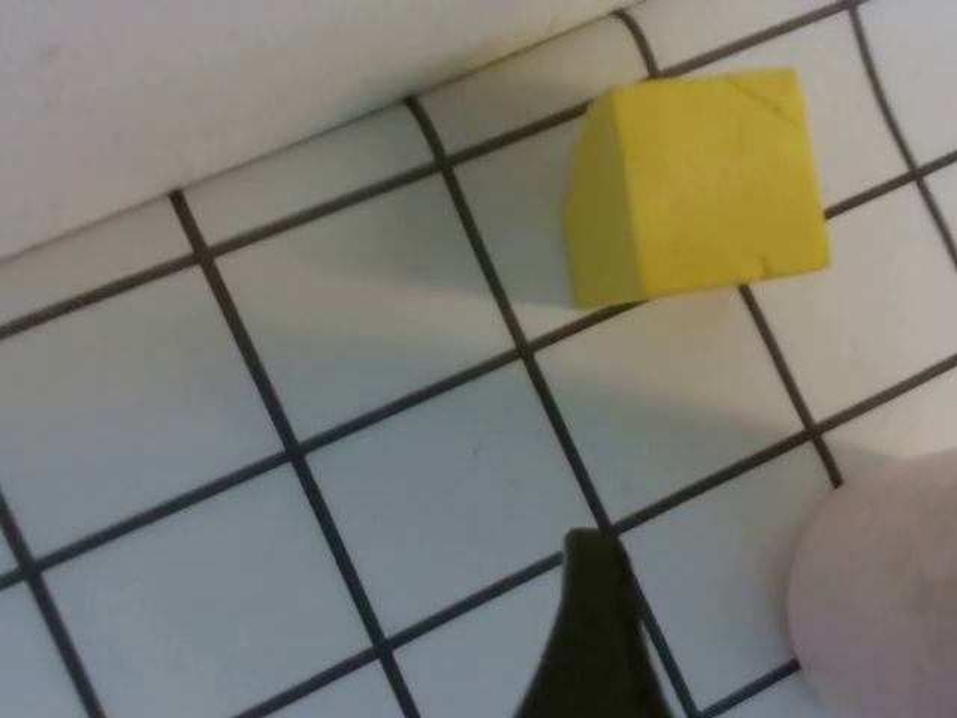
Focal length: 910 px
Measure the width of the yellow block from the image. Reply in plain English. Just about 2.2in.
